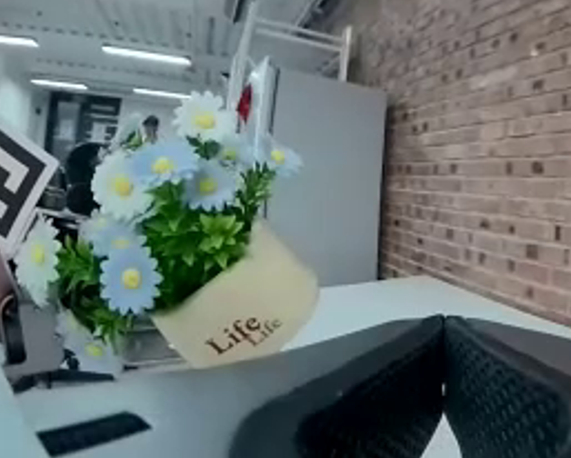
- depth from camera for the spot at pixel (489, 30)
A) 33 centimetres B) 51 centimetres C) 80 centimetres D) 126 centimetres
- C)
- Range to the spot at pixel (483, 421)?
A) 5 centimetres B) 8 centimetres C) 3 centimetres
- B)
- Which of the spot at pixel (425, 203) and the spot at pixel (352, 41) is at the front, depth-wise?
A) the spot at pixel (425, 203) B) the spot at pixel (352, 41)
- A)
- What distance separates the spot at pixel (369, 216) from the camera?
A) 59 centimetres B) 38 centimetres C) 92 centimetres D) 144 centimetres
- D)
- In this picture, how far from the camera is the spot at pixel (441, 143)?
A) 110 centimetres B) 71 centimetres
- A)
